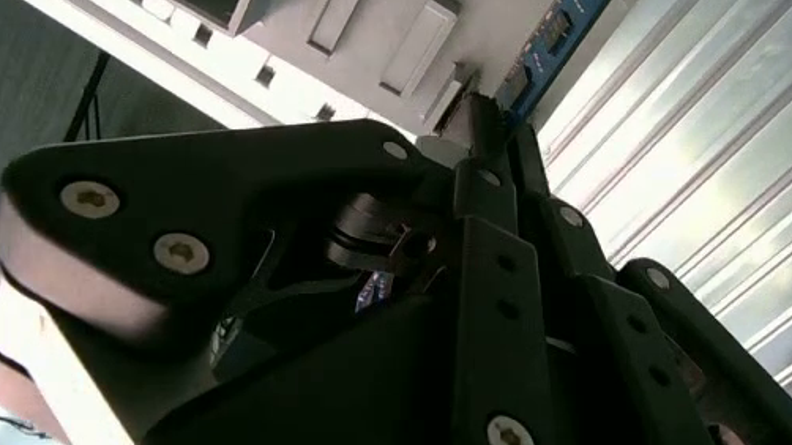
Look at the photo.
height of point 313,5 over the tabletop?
0.0 cm
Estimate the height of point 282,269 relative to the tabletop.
24.1 cm
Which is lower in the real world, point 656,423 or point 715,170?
Point 715,170
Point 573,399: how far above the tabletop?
26.3 cm
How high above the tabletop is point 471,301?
25.9 cm
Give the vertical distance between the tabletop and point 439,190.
22.0 cm
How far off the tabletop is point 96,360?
27.7 cm
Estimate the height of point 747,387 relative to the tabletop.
24.9 cm
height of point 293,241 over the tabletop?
23.9 cm
